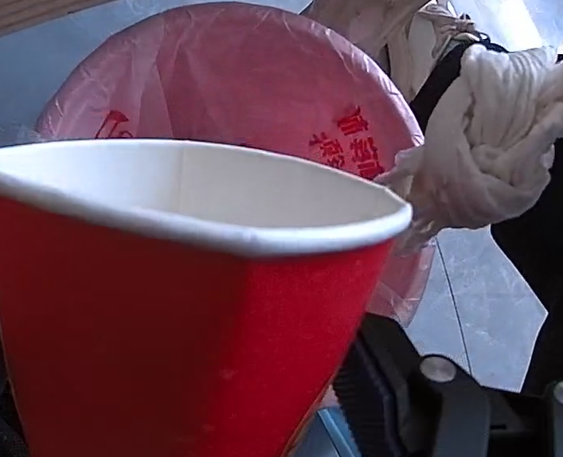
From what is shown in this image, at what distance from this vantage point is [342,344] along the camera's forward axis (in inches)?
3.19

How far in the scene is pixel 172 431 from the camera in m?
0.069

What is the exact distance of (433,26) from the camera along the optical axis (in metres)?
0.546

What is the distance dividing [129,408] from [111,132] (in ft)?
1.036

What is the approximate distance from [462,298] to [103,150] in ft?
1.993

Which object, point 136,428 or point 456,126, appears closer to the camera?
point 136,428

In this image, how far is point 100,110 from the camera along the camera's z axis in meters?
0.304

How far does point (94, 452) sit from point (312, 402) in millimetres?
38

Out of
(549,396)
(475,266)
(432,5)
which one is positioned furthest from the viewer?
(475,266)

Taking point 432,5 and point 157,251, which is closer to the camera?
point 157,251

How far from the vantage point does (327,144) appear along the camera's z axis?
1.294 ft

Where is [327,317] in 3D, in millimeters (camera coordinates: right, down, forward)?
(7, 13, 71)

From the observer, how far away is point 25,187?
0.060 m

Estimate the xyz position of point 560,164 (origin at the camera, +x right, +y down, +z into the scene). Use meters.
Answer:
(0.228, -0.040, 0.347)

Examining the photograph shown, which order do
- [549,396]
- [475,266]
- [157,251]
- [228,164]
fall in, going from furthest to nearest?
[475,266] > [228,164] > [549,396] > [157,251]

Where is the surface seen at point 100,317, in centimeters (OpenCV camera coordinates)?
(-2.4, 1.3, 6.3)

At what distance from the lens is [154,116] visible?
0.369 metres

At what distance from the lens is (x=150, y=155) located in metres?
0.123

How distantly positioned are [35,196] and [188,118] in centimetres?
36.5

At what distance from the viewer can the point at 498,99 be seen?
0.323ft

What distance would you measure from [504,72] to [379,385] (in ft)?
0.230

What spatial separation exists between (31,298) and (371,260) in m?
0.052

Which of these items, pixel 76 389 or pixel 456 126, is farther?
pixel 456 126
